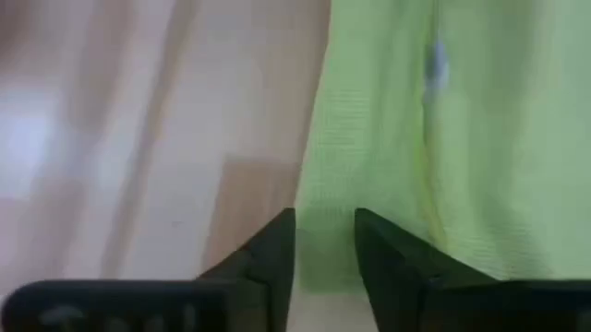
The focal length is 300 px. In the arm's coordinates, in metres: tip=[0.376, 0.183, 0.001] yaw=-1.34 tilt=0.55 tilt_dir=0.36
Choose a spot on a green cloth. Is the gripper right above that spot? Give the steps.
Green cloth: at (464, 164)
Going straight down, the gripper lands at: (325, 219)
Error right in the image ~ 0.059 m
Error up in the image ~ 0.022 m
Image right, in the arm's axes = (cos(yaw), sin(yaw)) = (cos(-1.34), sin(-1.34)) = (0.229, -0.973)
Image up, in the arm's axes = (-sin(yaw), cos(yaw)) = (0.973, 0.229)
Move = error right * image right + error up * image up = 0.059 * (0.229, -0.973) + 0.022 * (0.973, 0.229) = (0.035, -0.052) m
Goal = tip + move = (0.376, 0.183) + (0.035, -0.052) = (0.411, 0.131) m
Distance to move = sqrt(0.035**2 + (-0.052)**2) = 0.063 m
Lined up (within 0.02 m)? 0.063 >= 0.02, so no
